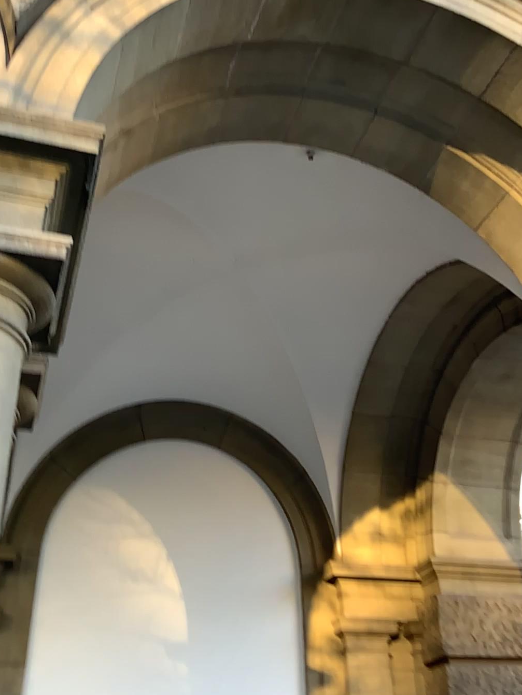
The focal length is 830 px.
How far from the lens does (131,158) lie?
3.94 m

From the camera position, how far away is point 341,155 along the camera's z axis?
176 inches

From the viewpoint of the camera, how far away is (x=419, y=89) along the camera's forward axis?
401cm

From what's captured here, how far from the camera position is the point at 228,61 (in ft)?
12.2

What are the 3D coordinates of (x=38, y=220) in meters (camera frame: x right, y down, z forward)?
(-0.66, -0.37, 2.45)

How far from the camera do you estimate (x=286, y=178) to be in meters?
4.66

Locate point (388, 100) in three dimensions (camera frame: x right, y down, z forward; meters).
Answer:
(0.64, -1.25, 4.10)

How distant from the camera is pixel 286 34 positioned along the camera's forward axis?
3647 mm

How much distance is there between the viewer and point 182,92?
3719 mm

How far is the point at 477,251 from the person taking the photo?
183 inches

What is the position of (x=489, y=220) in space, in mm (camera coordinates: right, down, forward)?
(1213, -671, 4309)

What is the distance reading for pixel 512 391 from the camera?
4.19 m
